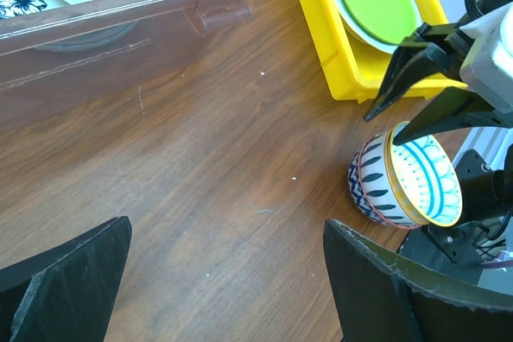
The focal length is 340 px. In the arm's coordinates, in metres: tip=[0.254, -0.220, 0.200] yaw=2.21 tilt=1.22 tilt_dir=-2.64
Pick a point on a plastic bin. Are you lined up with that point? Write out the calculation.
Plastic bin: at (18, 81)
Where the gripper would land if lowered vertically: (160, 262)
Offset right in the image ≈ -0.112 m
Offset up in the image ≈ 0.094 m
Image right, in the arm's axes = (cos(yaw), sin(yaw)) = (cos(2.21), sin(2.21)) = (-0.597, 0.803)
Image up, in the arm's axes = (-sin(yaw), cos(yaw)) = (-0.803, -0.597)
Move = offset right * image right + offset up * image up = -0.112 * (-0.597, 0.803) + 0.094 * (-0.803, -0.597) = (-0.009, -0.146) m
Target = tip + move = (0.254, -0.220) + (-0.009, -0.146) = (0.245, -0.366) m
Distance to move = sqrt((-0.009)^2 + (-0.146)^2) = 0.146 m
Lined up (within 0.02 m)? 0.146 >= 0.02, so no
